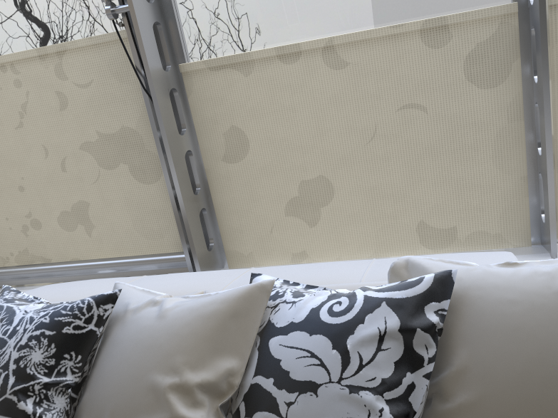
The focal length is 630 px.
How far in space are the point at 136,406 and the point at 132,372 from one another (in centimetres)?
8

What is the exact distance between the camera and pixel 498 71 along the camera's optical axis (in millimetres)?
2593

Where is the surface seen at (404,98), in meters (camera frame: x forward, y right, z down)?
(2.71, 0.53, -0.47)

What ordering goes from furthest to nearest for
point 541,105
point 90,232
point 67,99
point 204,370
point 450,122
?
point 90,232 → point 67,99 → point 450,122 → point 541,105 → point 204,370

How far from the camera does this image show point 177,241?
322cm

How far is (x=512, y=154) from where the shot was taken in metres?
2.71

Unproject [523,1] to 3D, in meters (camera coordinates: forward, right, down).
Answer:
(2.52, 0.95, -0.81)

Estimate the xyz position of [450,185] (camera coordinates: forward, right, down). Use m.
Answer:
(2.81, 0.75, -0.10)

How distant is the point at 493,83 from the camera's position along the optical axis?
2615 mm

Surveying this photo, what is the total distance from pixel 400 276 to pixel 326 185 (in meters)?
1.37

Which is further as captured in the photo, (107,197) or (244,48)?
(107,197)

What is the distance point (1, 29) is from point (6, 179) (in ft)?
2.53

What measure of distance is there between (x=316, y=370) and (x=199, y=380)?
0.93ft

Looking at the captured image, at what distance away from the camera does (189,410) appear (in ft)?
4.71

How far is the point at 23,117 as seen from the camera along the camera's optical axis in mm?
3145

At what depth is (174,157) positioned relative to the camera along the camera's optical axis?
2.80 meters

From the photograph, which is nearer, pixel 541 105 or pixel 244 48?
pixel 541 105

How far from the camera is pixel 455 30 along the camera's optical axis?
8.43ft

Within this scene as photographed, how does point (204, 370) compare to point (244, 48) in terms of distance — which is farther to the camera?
point (244, 48)

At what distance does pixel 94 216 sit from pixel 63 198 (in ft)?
0.63

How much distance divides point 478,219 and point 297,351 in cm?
167

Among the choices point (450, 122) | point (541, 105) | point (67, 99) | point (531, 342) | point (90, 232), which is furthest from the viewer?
point (90, 232)

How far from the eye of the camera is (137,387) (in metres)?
1.48
